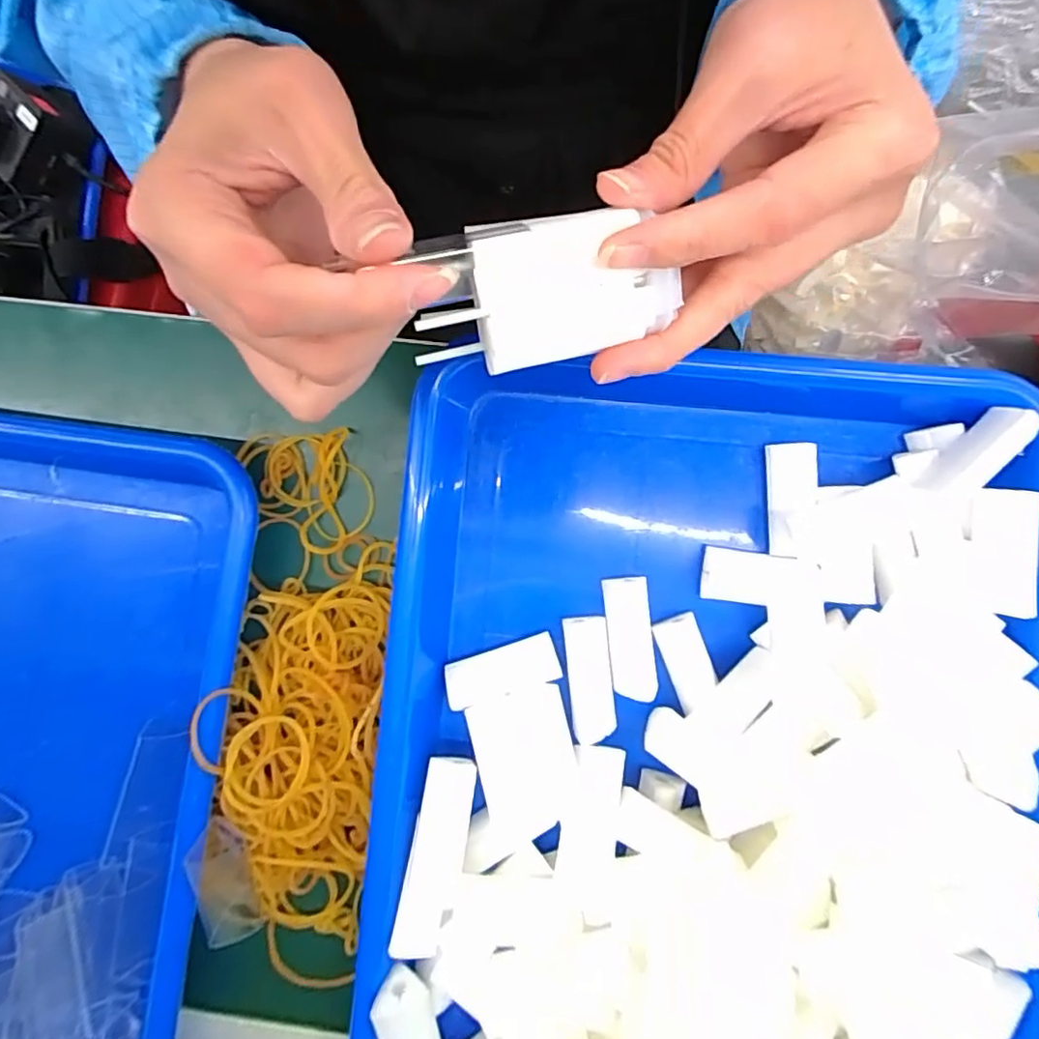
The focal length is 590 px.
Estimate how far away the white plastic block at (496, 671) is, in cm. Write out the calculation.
Edge pixels: (445, 690), (557, 654)
Actual size ≈ 4.8 cm
Size in the image = √((557 - 445)² + (690 - 654)²) = 118 px
Distance = focal length · actual size / size in the image = 590 · 4.8 / 118 = 24.0 cm
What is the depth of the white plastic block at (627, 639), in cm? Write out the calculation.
Edge pixels: (624, 578), (638, 702)
Actual size ≈ 5.1 cm
Size in the image = √((638 - 624)² + (702 - 578)²) = 125 px
Distance = focal length · actual size / size in the image = 590 · 5.1 / 125 = 24.1 cm
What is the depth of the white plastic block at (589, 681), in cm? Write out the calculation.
Edge pixels: (582, 617), (595, 744)
Actual size ≈ 5.2 cm
Size in the image = √((595 - 582)² + (744 - 617)²) = 128 px
Distance = focal length · actual size / size in the image = 590 · 5.2 / 128 = 24.0 cm
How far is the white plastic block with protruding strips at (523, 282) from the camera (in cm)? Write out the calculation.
Edge pixels: (413, 326), (679, 273)
Actual size ≈ 7.2 cm
Size in the image = √((679 - 413)² + (326 - 273)²) = 271 px
Distance = focal length · actual size / size in the image = 590 · 7.2 / 271 = 15.7 cm
